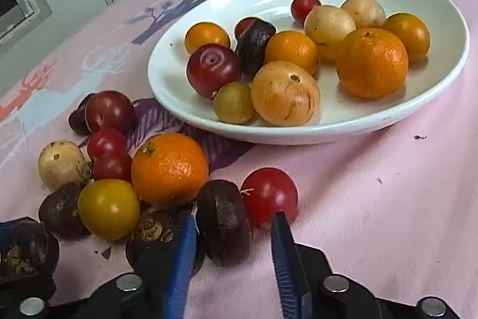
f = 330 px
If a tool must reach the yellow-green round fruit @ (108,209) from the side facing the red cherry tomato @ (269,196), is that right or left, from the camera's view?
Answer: Right
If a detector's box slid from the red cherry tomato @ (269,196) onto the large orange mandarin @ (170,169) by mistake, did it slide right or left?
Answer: Left
